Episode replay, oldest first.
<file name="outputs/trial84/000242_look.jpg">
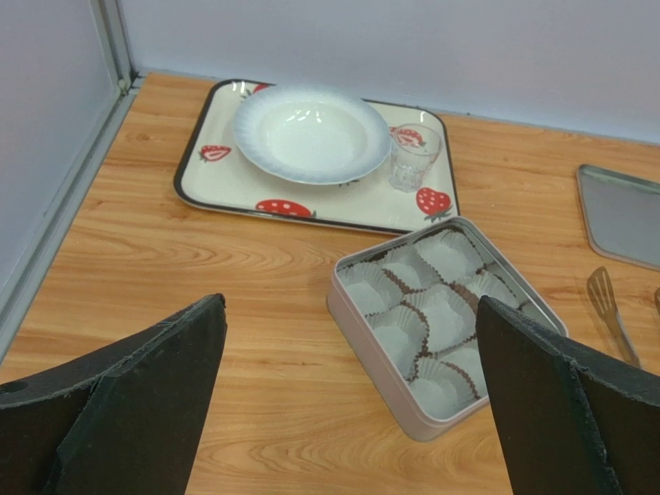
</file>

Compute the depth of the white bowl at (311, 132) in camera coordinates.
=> Approximately 62.6 cm.
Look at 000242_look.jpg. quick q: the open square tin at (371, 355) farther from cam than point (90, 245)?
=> No.
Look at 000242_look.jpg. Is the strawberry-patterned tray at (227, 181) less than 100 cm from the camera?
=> Yes.
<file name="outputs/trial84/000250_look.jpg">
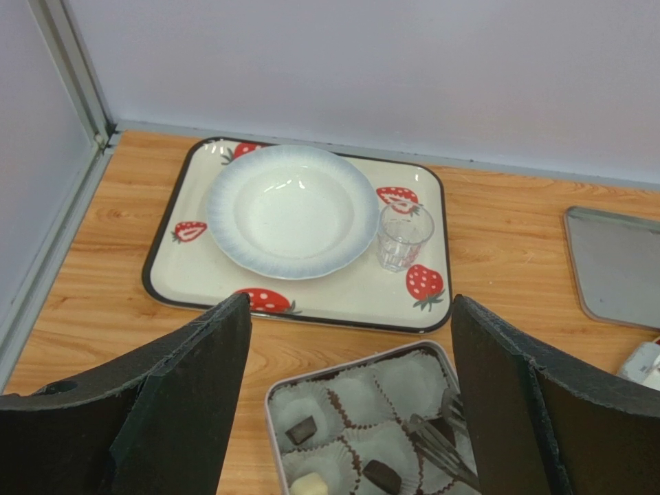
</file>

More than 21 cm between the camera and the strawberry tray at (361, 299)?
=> Yes.
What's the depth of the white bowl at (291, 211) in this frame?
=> It's roughly 57.4 cm from the lens.
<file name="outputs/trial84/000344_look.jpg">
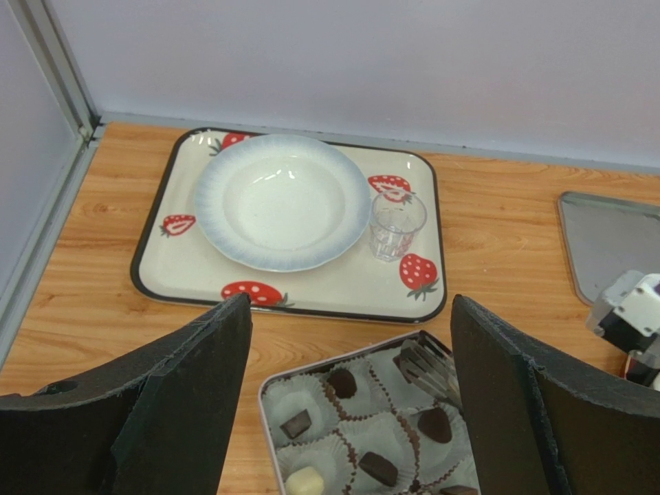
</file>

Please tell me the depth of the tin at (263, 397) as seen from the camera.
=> 42.4 cm.
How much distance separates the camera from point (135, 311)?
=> Close to 48.5 cm.
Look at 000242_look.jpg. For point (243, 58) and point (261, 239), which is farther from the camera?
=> Looks like point (243, 58).
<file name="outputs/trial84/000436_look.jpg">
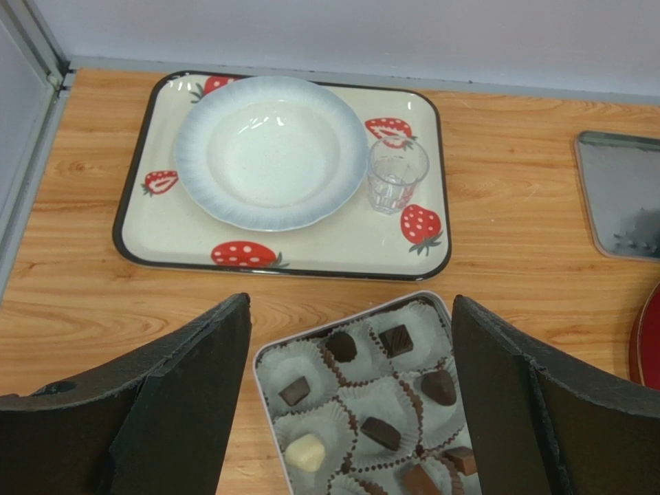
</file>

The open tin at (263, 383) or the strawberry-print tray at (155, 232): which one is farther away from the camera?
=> I'd go with the strawberry-print tray.
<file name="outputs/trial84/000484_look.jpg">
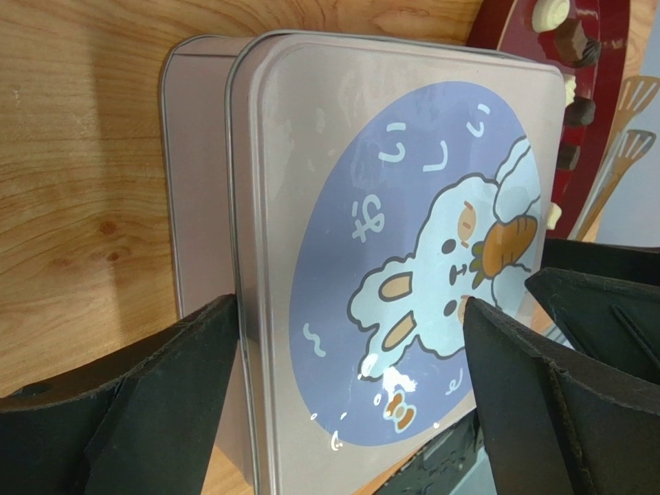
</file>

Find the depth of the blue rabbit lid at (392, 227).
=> Around 16.5 cm.
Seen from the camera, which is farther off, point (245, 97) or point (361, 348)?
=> Point (361, 348) sits farther back.
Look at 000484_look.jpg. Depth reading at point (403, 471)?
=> I'd say 40.3 cm.
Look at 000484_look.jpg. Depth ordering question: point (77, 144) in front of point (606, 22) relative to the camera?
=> Yes.
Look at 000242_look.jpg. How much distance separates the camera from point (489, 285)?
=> That's 47.3 cm.
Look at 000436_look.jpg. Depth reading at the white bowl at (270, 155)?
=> Somewhere near 51.9 cm.
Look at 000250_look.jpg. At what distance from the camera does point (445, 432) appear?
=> Roughly 42.3 cm from the viewpoint.
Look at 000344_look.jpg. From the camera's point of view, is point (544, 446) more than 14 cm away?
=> No.
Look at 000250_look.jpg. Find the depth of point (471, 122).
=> That's 64.2 cm.
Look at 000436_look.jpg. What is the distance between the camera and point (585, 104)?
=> Approximately 61.5 cm.
